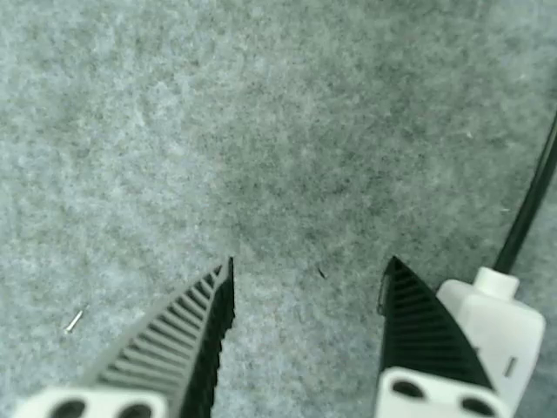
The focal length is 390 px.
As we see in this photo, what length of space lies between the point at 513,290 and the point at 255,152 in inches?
3.22

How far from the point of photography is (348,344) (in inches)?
4.85

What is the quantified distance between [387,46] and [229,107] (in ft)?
0.148

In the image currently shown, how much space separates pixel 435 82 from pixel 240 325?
89 mm

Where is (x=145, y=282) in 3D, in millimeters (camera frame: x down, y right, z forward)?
(23, -37, 118)

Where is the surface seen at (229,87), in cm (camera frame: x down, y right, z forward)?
(-3.2, -1.1, 10.7)

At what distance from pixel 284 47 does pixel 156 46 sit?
34 millimetres

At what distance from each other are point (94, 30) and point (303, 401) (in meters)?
0.125

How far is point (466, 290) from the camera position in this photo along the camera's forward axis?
0.112m

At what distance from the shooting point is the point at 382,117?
10.9 centimetres

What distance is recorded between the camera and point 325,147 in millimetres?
110

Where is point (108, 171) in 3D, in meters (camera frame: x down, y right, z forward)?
(-0.010, -0.046, 0.112)

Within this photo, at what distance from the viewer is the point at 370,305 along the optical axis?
12.0 cm

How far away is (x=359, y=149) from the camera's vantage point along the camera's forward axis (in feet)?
0.362

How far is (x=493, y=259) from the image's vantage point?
11.8 cm

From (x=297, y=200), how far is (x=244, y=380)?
6.0cm

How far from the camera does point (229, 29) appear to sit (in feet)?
0.344

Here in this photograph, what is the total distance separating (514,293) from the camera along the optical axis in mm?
120
